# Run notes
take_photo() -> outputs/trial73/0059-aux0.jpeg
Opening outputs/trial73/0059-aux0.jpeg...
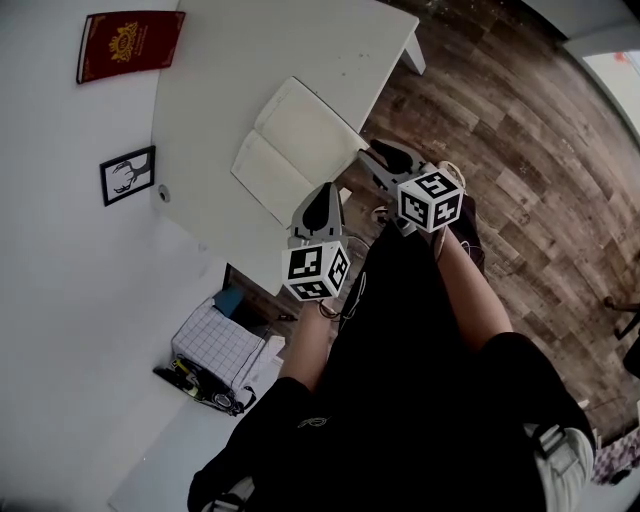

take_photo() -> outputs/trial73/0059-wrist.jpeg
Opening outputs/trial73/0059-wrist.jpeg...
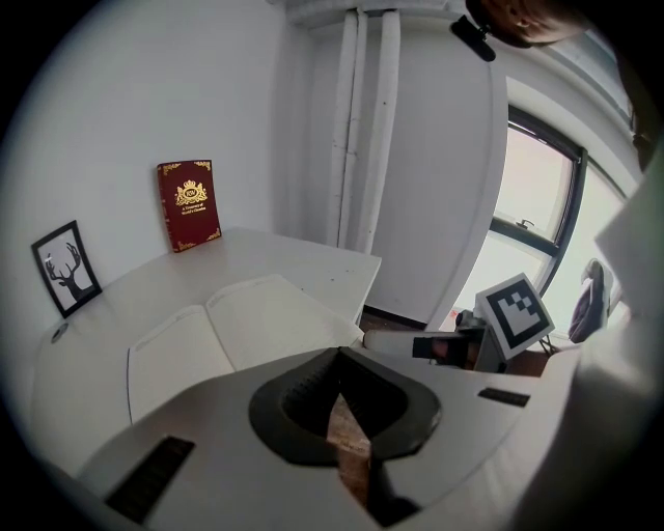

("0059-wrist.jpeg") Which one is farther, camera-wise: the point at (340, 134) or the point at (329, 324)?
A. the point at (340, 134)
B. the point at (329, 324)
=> A. the point at (340, 134)
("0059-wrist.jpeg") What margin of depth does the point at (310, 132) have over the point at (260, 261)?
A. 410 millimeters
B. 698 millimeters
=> A. 410 millimeters
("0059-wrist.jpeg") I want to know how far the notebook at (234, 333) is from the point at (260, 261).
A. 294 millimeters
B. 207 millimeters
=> B. 207 millimeters
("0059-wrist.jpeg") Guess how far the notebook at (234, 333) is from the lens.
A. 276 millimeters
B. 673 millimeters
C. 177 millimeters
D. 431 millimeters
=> C. 177 millimeters
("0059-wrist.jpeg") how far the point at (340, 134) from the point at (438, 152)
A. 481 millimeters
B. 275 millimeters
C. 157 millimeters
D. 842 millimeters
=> A. 481 millimeters
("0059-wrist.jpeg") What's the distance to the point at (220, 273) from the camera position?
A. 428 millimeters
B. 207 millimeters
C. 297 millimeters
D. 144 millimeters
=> C. 297 millimeters
